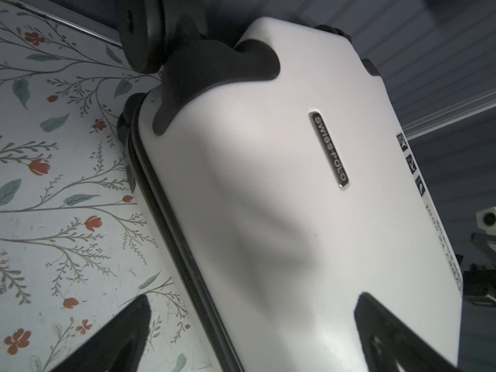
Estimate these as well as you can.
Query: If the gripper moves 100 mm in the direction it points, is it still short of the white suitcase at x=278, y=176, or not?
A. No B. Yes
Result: A
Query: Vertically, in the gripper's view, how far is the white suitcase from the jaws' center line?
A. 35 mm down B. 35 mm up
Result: B
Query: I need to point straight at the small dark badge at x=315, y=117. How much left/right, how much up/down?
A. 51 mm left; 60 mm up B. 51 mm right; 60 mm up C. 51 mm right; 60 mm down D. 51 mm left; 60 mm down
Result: B
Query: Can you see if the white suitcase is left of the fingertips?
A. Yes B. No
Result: B
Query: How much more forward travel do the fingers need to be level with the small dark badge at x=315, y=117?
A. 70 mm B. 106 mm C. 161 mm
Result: B
